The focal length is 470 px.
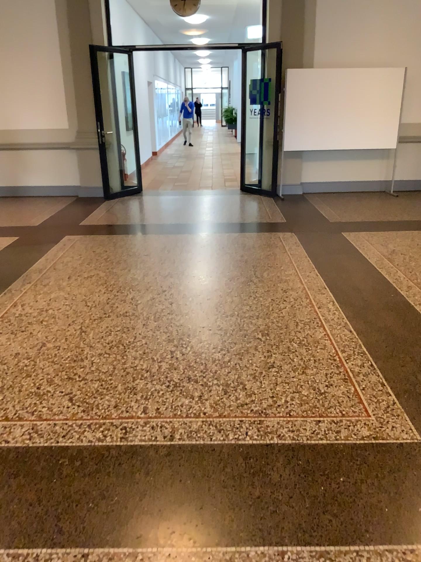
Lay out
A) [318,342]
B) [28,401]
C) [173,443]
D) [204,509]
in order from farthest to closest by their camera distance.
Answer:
[318,342] > [28,401] > [173,443] > [204,509]

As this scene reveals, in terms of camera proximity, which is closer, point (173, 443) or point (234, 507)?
point (234, 507)

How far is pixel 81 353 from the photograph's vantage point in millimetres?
2943

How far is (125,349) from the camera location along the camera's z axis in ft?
9.81

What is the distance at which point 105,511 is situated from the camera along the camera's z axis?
179cm

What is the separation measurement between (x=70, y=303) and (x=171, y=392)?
154cm

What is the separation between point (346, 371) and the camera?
8.89ft

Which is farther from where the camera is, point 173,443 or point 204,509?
point 173,443

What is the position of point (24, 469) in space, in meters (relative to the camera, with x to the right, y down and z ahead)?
(-0.80, 0.84, 2.01)

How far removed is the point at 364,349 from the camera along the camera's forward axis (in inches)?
116

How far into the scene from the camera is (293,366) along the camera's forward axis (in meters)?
2.77

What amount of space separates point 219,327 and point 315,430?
1.20m

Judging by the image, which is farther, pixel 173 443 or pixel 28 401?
pixel 28 401

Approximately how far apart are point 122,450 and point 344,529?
983mm

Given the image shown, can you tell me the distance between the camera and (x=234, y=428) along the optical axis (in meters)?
2.25

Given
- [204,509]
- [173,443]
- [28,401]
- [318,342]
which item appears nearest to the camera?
[204,509]

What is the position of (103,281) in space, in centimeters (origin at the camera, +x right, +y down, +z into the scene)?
(-94, 5, 415)

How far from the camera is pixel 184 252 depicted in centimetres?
487

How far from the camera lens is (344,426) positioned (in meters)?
2.24

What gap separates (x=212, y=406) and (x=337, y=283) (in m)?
2.03

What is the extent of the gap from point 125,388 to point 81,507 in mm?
803

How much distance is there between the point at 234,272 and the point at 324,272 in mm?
821

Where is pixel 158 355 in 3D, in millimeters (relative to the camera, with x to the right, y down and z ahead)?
(-321, 502, 2908)
